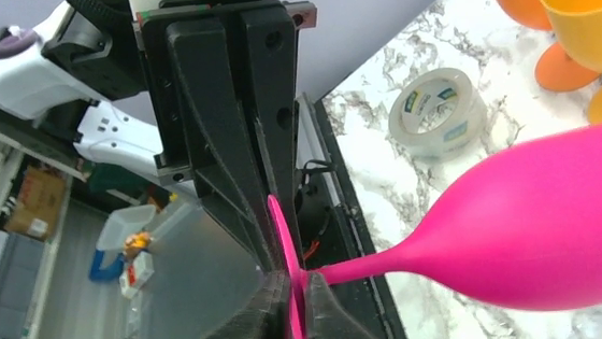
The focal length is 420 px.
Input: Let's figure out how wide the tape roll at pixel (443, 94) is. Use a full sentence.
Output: The tape roll at pixel (443, 94) measures 10.0 centimeters across.
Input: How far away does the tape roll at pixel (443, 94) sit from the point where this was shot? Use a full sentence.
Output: Looking through the camera, the tape roll at pixel (443, 94) is about 53.2 centimeters away.
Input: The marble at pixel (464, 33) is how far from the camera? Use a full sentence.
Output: From the look of it, the marble at pixel (464, 33) is 57.2 centimeters from the camera.
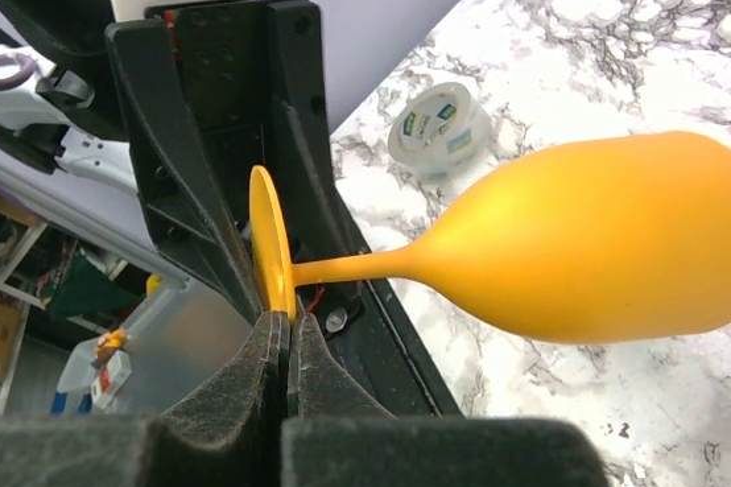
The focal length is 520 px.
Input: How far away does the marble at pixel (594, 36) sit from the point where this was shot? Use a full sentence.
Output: Looking through the camera, the marble at pixel (594, 36) is about 52.3 centimeters away.
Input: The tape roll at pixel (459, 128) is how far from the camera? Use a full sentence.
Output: From the look of it, the tape roll at pixel (459, 128) is 53.7 centimeters from the camera.
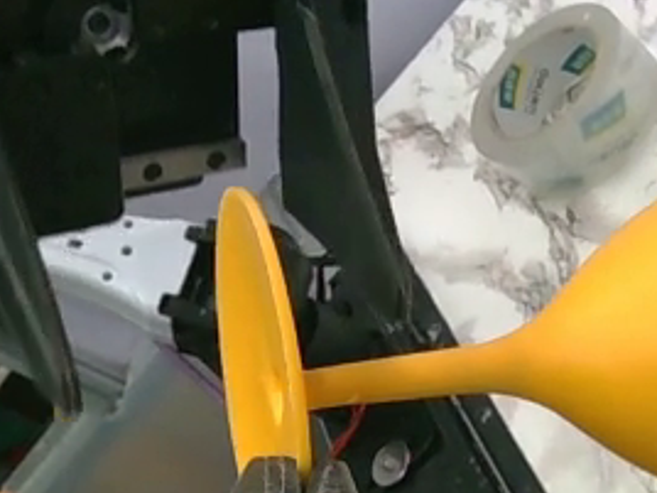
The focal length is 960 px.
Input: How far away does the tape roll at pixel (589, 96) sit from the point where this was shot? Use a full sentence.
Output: Looking through the camera, the tape roll at pixel (589, 96) is about 52.8 centimeters away.
